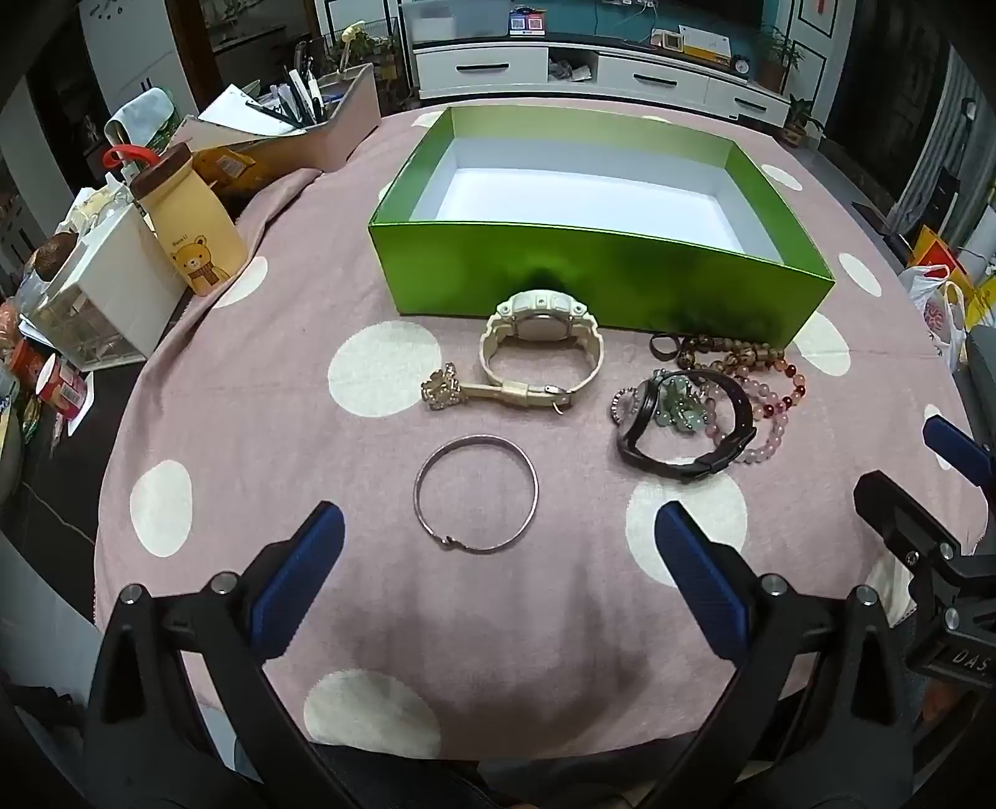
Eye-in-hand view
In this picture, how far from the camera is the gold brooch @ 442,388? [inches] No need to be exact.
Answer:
I'd estimate 8 in.
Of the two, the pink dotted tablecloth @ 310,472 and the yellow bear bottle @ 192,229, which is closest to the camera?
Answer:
The pink dotted tablecloth.
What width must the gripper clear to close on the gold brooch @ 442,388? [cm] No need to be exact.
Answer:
Best guess: 2 cm.
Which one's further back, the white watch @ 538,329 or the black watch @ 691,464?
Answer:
The white watch sits farther back.
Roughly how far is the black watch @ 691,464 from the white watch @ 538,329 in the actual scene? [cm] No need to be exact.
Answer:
It comes to 11 cm.
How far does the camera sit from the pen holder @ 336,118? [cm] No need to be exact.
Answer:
Roughly 32 cm.
